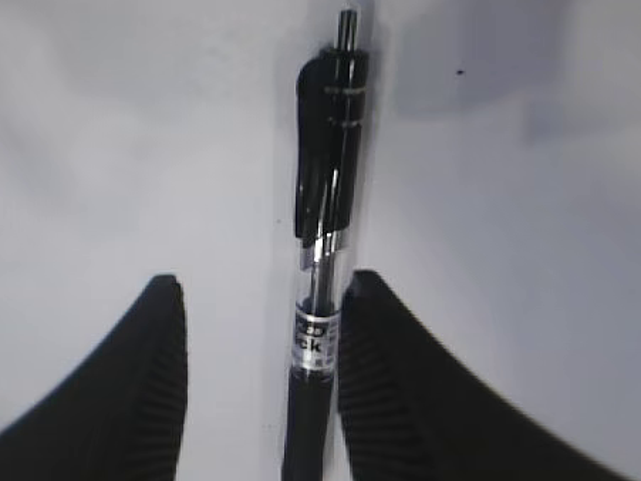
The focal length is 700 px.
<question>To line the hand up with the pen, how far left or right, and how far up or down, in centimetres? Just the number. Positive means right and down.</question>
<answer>+1.8, -2.2</answer>
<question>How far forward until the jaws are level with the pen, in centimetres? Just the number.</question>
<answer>5.0</answer>
